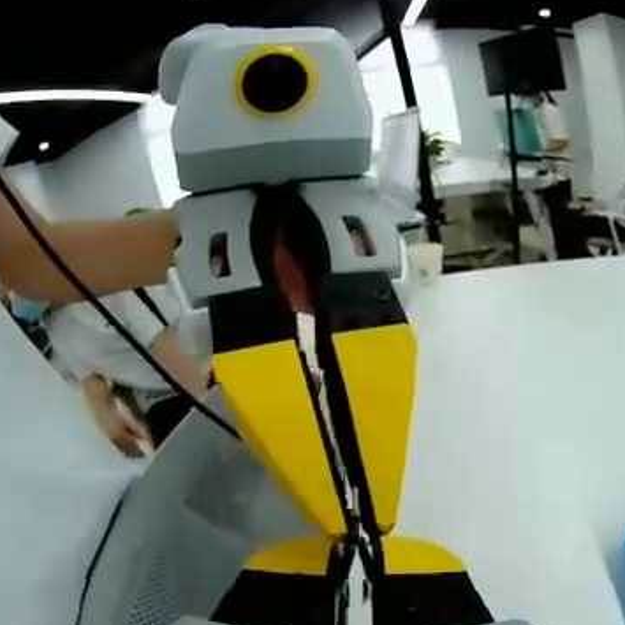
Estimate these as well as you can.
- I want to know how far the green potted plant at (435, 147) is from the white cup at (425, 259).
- 2677 millimeters.
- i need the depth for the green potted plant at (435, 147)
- 2758 millimeters.
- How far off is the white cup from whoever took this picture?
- 684 millimeters.
